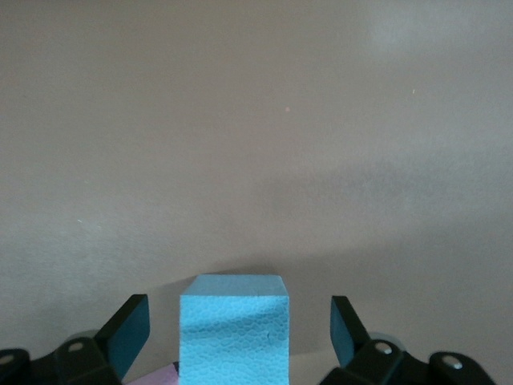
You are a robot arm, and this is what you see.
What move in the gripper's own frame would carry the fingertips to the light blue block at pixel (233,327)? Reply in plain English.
The light blue block at pixel (233,327) is 0.3 centimetres to the left, 0.8 centimetres down and 0.1 centimetres forward.
